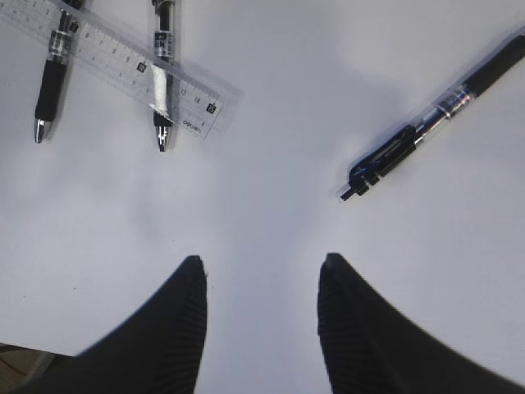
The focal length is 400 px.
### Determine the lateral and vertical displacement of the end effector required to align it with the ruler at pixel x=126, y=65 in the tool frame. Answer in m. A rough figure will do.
left 0.08, up 0.04

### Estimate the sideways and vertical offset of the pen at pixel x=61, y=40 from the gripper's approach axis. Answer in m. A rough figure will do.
left 0.12, up 0.05

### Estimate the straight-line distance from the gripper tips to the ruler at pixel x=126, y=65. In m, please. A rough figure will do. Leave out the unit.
0.18

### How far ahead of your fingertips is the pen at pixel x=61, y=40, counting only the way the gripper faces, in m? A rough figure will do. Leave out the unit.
0.17

